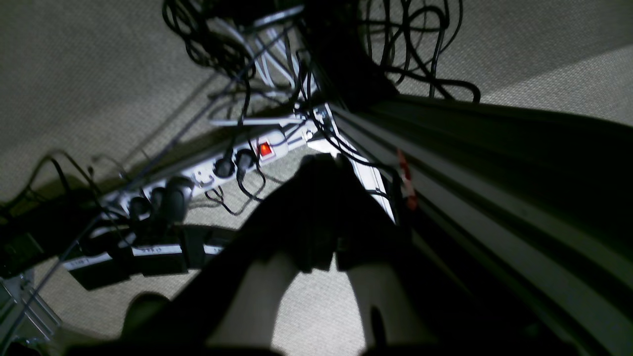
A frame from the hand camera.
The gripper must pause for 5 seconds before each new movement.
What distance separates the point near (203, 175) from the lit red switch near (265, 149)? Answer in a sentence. My estimate is 125 millimeters.
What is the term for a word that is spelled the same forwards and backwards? A palindrome
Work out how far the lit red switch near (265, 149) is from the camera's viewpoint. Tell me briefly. About 482 millimeters from the camera.
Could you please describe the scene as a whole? The photo shows a dimly lit, carpeted area with a white power strip that has several black plugs in it. Loose and tangled cables are spread around it, and long pale ridged surfaces run along the right side. The dark shape of the gripper extends into view from the bottom.
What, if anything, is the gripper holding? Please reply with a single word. Unclear
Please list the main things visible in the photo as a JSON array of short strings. ["power strip", "red switch", "black plugs", "black cables", "black power adapters", "grey carpet", "gripper"]
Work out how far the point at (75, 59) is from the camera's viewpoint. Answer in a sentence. I'd estimate 466 millimeters.
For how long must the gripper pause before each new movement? 5 seconds
